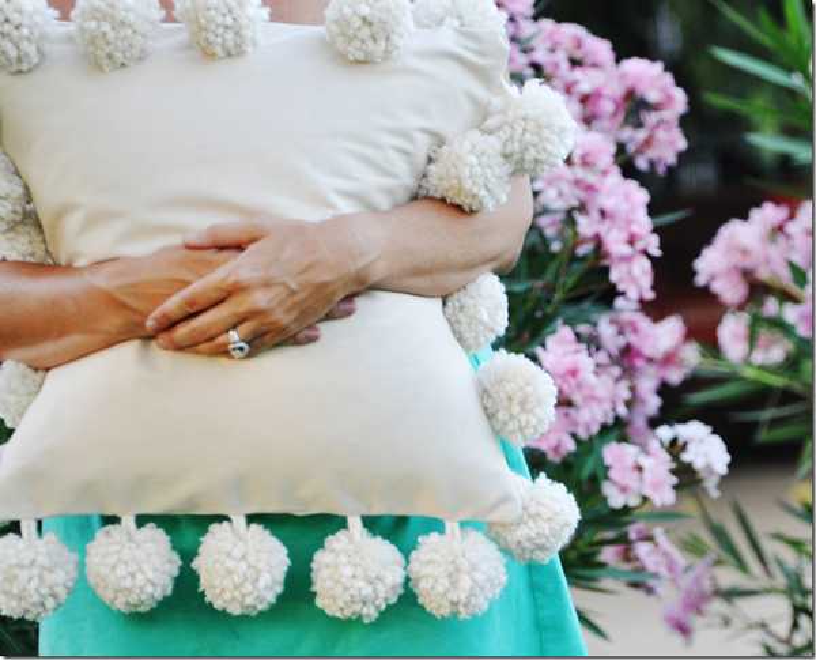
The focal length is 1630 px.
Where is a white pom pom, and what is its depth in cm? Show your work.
Location: (241, 566)
Edges: (221, 523), (261, 611)
Apparent size = sqrt((261 - 221)^2 + (611 - 523)^2) = 97 px
True size ≈ 7.3 cm
Depth = focal length * true size / apparent size = 1630 * 7.3 / 97 = 122.7 cm
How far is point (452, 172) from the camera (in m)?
1.274
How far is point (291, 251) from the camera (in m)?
1.216
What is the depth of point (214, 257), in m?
1.219
